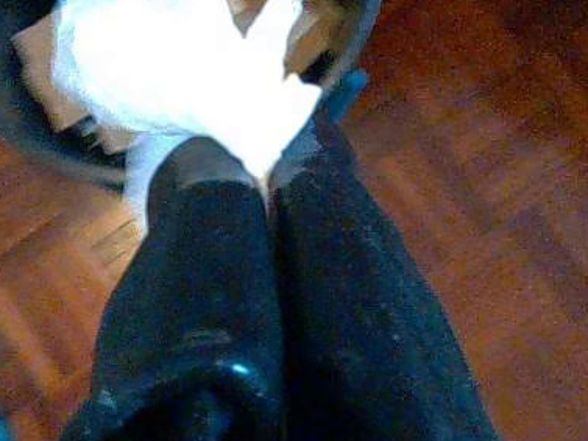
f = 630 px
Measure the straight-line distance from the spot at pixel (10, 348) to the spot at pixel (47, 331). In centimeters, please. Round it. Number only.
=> 4
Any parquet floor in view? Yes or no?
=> Yes
